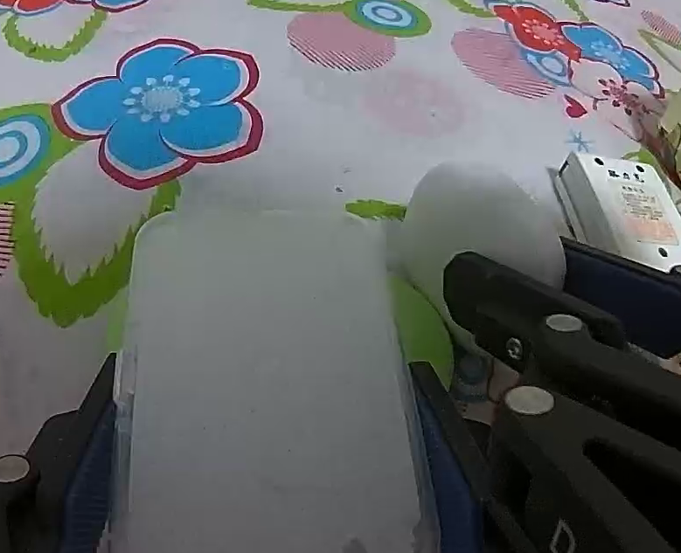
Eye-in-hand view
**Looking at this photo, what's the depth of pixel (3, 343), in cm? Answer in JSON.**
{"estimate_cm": 13.1}

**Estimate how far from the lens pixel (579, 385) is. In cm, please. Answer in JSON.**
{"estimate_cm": 8.0}

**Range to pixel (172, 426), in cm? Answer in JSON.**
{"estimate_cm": 9.1}

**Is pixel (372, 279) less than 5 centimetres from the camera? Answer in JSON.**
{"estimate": false}

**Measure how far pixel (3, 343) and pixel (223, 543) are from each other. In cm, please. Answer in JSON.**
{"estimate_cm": 9.5}

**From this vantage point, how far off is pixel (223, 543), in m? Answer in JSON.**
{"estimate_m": 0.081}

